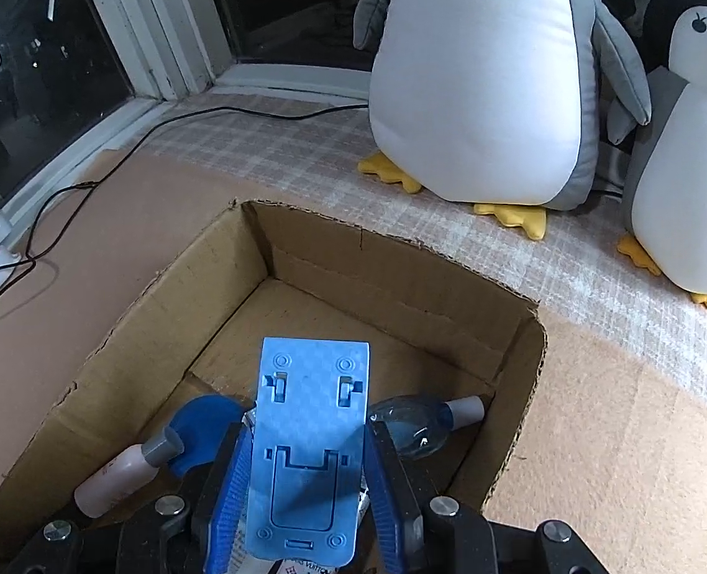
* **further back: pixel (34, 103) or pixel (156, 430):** pixel (34, 103)
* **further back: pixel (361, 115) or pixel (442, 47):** pixel (361, 115)
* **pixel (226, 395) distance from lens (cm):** 19.3
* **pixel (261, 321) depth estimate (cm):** 22.0
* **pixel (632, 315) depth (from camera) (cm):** 21.2
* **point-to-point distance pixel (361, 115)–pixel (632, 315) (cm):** 30.9
